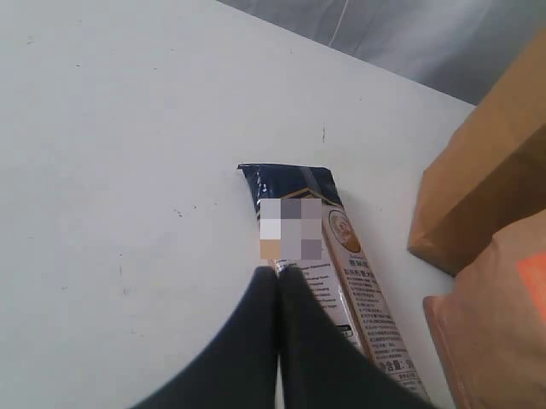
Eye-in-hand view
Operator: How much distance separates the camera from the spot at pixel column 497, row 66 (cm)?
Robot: 77.5cm.
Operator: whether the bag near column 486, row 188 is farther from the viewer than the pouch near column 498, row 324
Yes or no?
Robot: Yes.
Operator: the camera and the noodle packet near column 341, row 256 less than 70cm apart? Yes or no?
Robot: Yes.
